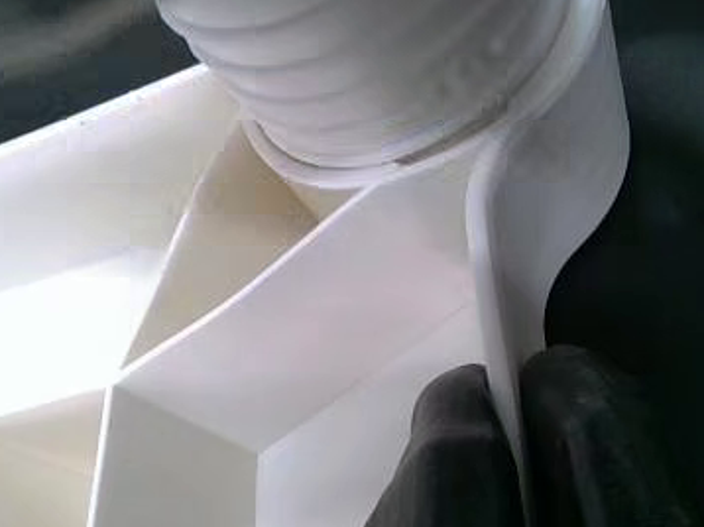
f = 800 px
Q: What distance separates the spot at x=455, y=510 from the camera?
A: 2.4 inches.
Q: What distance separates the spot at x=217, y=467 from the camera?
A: 5.7 inches.
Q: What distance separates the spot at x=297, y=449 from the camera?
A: 5.8 inches.
